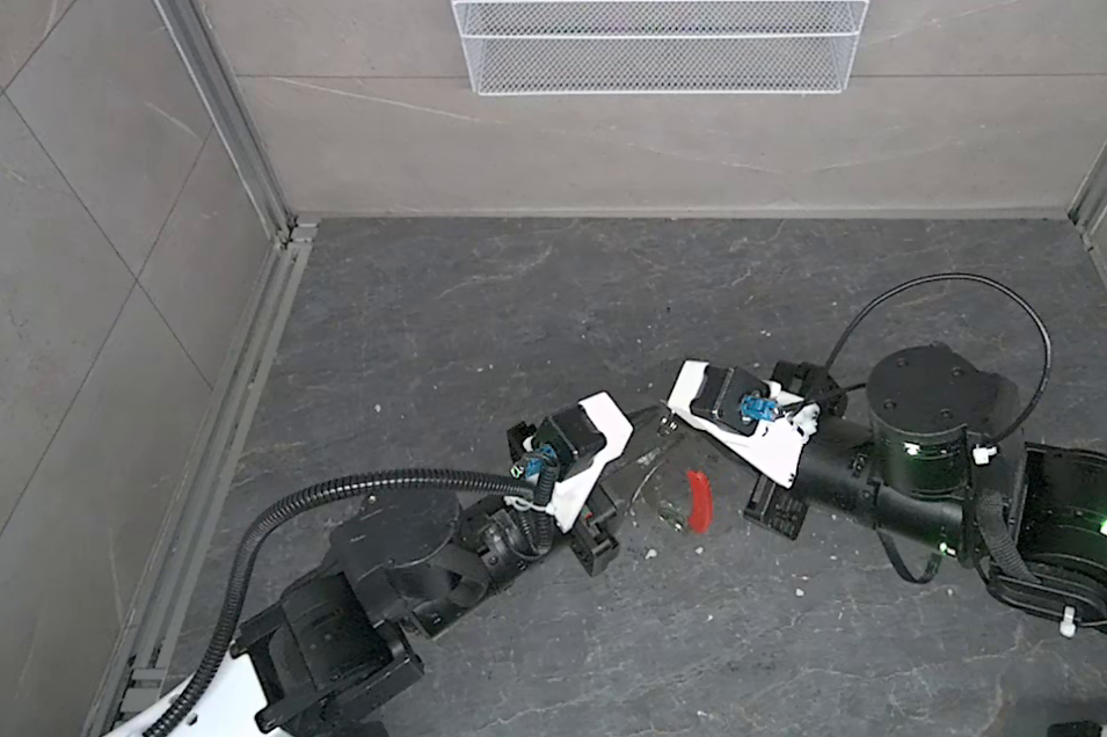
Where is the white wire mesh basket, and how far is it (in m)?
(573, 36), 0.948 m
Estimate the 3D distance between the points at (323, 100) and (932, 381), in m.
0.938
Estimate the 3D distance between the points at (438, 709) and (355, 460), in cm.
30.0
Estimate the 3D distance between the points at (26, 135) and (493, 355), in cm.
53.8
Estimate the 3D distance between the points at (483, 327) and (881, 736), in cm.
65.3
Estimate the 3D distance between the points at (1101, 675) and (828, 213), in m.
0.669
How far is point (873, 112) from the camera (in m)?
1.127
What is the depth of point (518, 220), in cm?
122.7
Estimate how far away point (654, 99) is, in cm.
110.4
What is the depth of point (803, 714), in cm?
81.3
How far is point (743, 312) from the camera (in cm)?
112.9
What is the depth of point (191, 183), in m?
1.036
